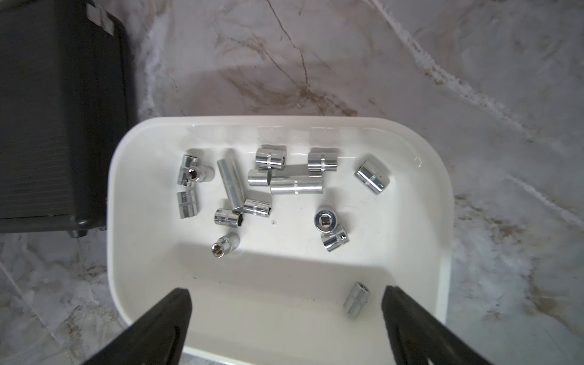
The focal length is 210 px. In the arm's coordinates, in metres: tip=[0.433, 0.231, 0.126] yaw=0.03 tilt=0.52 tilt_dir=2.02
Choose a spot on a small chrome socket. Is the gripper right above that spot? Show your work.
Small chrome socket: at (228, 242)
Where the gripper would land: (314, 239)
Offset right in the picture ≈ -0.078 m
Offset up in the picture ≈ -0.002 m
Picture right, in the arm's axes = (cos(yaw), sin(yaw)) = (cos(0.03), sin(0.03)) = (1.000, 0.030)
Picture up, in the arm's axes = (-sin(yaw), cos(yaw)) = (-0.030, 1.000)
Move = offset right × picture right + offset up × picture up = -0.078 × (1.000, 0.030) + (-0.002) × (-0.030, 1.000) = (-0.078, -0.004) m
New position = tip + move = (0.433, 0.231) + (-0.078, -0.004) = (0.355, 0.227) m
Distance to move = √((-0.078)² + (-0.004)²) = 0.078 m
Lined up (within 0.02 m)? 0.078 ≥ 0.02, so no
